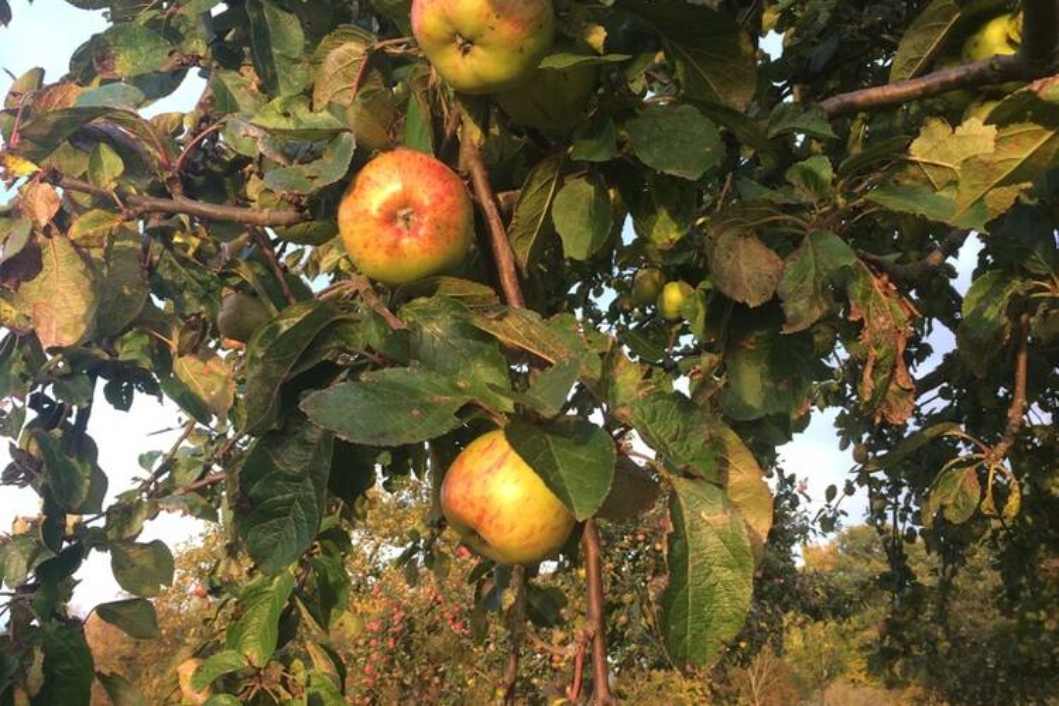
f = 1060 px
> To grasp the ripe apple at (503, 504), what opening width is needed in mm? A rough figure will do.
68 millimetres
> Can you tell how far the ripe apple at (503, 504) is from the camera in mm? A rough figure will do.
523 millimetres
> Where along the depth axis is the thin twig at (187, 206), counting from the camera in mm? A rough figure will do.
636 millimetres
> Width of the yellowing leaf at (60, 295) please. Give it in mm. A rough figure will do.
52 millimetres
